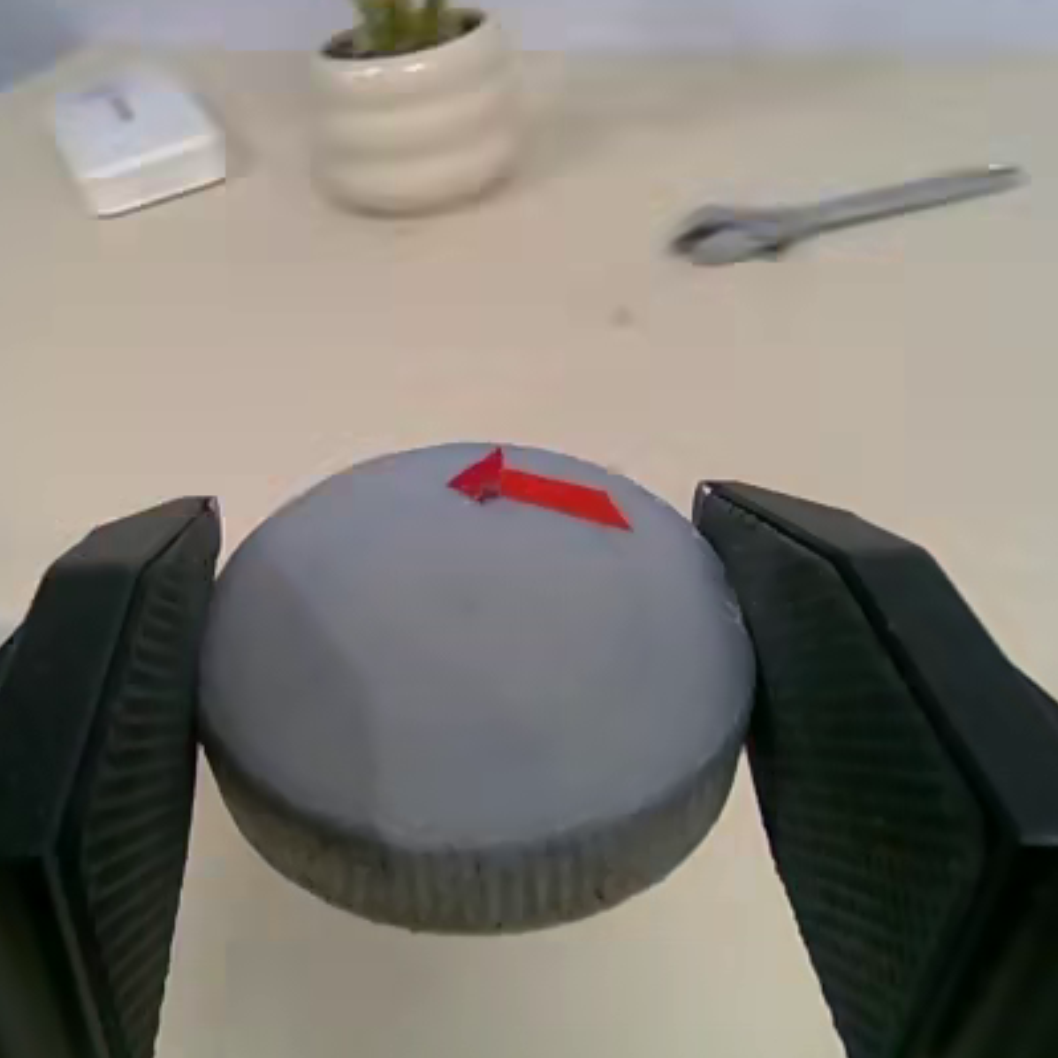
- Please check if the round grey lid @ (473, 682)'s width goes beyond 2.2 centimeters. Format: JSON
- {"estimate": true}
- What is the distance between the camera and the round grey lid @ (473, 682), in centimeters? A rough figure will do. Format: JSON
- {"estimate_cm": 8}
